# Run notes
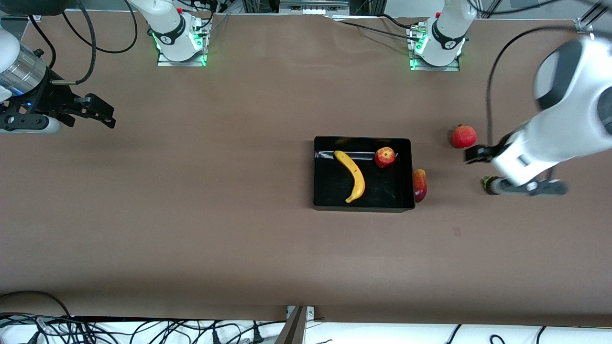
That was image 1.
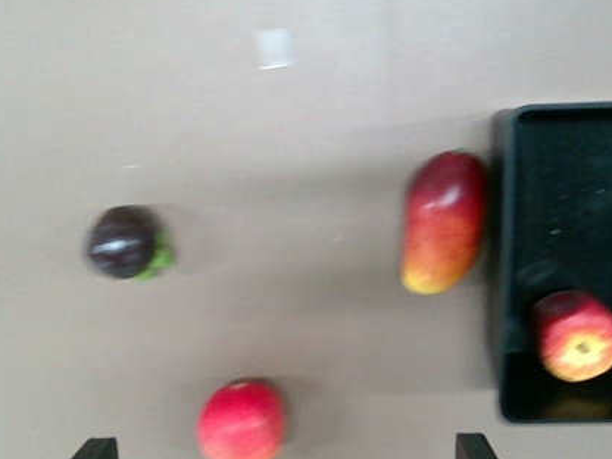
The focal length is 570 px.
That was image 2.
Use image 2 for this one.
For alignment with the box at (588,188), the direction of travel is right.
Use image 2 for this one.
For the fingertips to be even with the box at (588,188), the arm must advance 324 millimetres.
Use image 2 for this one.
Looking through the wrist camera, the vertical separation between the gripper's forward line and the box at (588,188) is 71 millimetres up.
